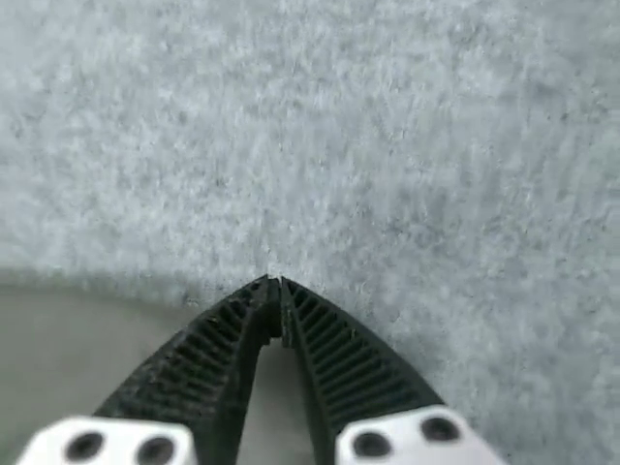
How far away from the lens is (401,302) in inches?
6.37

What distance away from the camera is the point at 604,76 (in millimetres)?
155

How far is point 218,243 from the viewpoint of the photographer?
0.160m

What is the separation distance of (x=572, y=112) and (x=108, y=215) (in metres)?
0.169

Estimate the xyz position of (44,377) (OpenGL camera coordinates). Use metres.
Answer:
(-0.092, -0.053, -0.156)

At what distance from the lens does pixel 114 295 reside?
0.531 feet

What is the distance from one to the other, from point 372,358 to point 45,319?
124mm

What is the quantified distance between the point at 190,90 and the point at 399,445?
0.430 ft

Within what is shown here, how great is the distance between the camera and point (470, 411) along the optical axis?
165 mm

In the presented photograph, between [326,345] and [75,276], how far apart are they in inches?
4.19

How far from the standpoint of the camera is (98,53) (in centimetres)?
15.5

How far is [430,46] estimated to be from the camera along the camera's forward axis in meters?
0.155

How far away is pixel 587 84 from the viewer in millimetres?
156

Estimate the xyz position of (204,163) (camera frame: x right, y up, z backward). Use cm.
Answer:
(-3.6, 2.3, -15.8)

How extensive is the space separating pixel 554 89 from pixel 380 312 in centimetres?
10.0

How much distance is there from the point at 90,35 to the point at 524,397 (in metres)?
0.205

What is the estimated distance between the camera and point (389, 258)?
0.161 metres

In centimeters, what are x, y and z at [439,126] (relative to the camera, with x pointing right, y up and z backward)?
(4.8, 3.6, -15.7)
